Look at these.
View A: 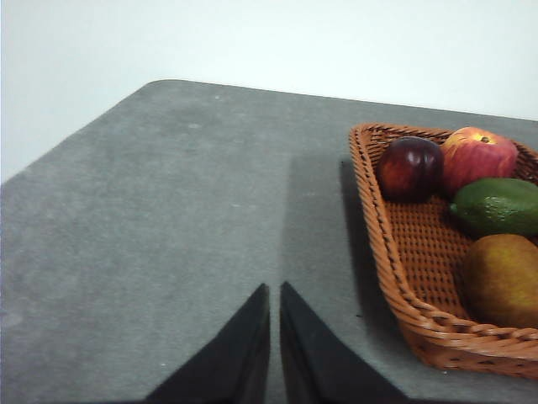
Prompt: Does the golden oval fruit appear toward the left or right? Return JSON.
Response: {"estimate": "right"}

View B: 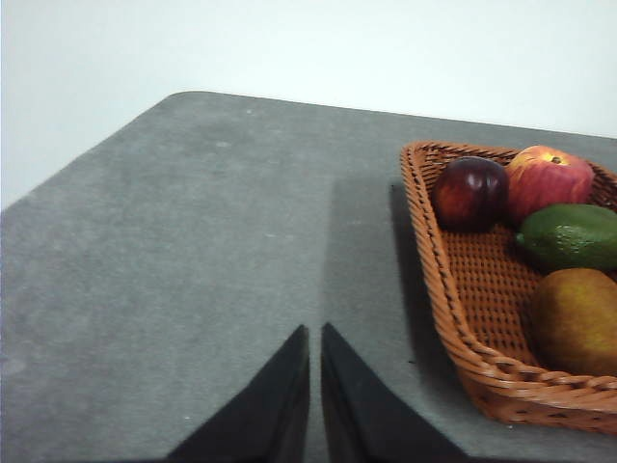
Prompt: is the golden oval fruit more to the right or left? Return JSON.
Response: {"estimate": "right"}

